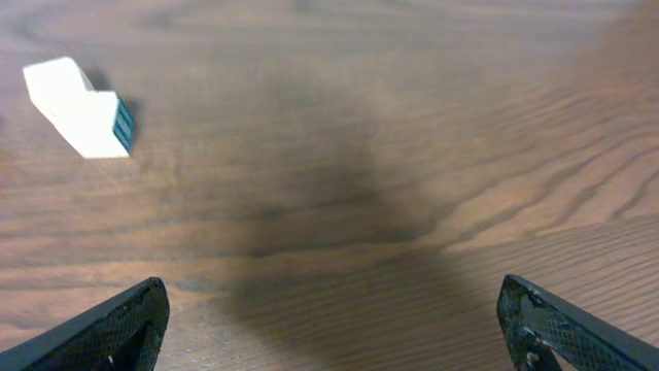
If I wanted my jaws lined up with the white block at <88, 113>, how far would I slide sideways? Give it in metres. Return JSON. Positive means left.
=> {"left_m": 0.15}
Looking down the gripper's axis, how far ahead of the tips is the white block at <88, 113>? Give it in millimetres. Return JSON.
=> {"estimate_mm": 138}
